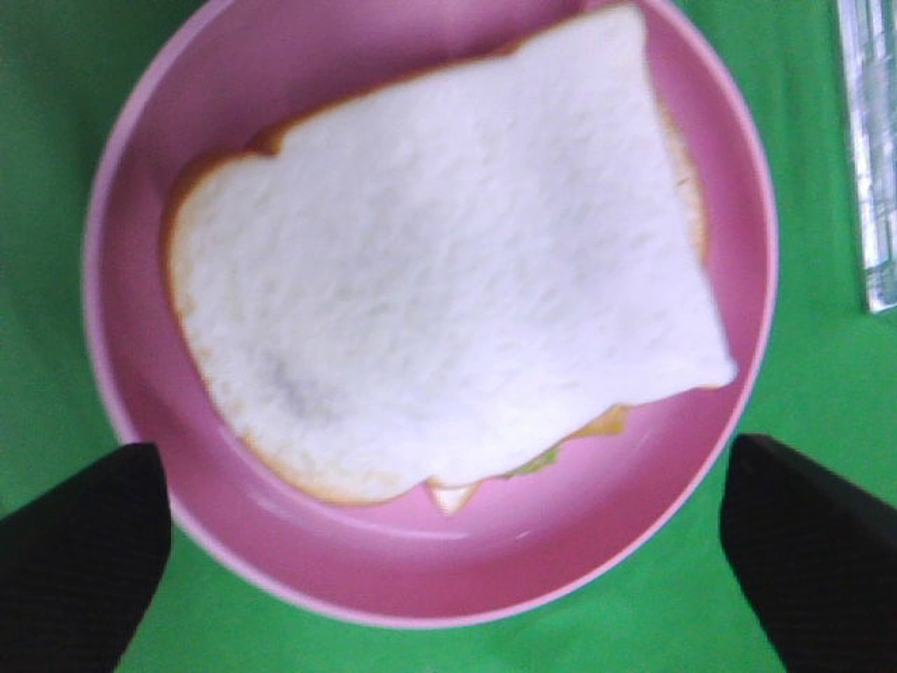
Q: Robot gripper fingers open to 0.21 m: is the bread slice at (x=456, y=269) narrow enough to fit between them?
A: yes
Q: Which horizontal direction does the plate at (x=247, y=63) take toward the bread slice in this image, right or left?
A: right
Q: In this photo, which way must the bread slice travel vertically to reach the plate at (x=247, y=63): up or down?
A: up
